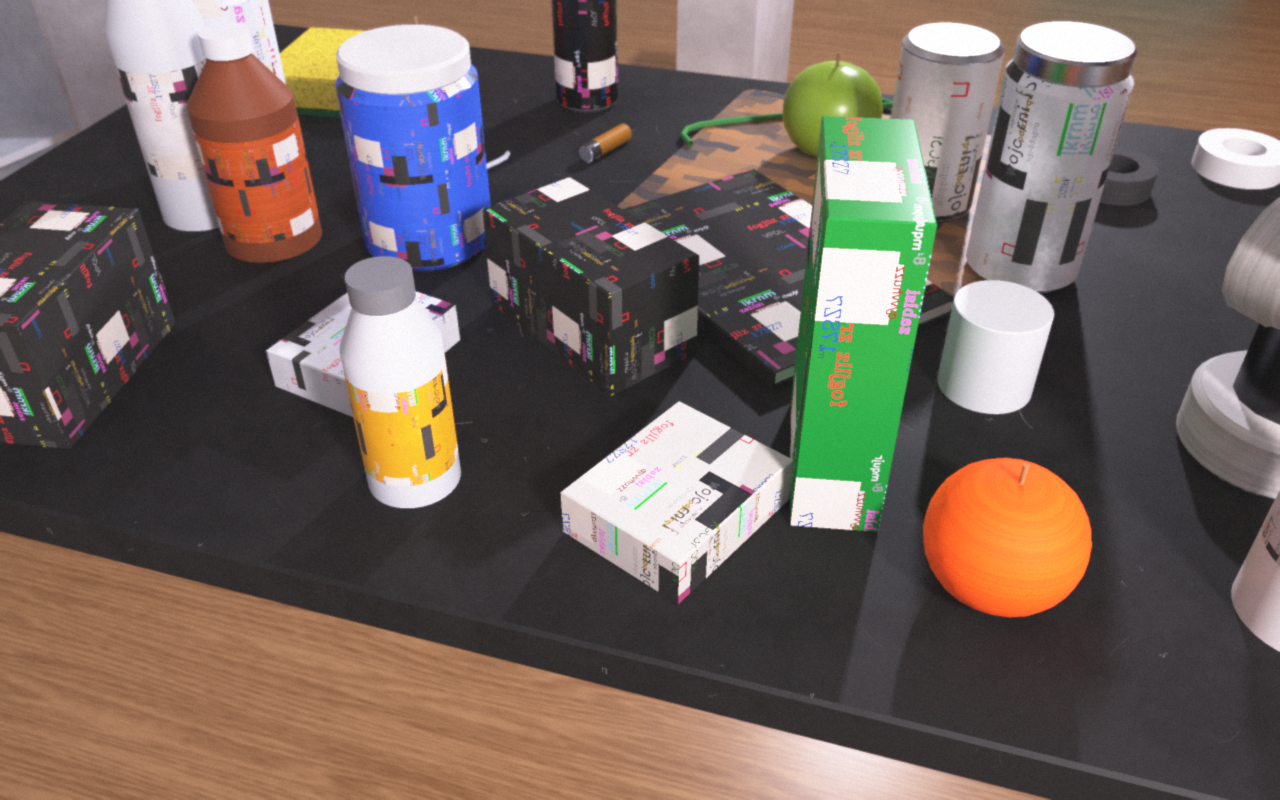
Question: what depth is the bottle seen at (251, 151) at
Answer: Around 68.6 centimeters.

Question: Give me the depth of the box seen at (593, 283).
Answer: 58.4 centimeters from the camera.

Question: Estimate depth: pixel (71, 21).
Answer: The camera is 160.4 centimeters from pixel (71, 21).

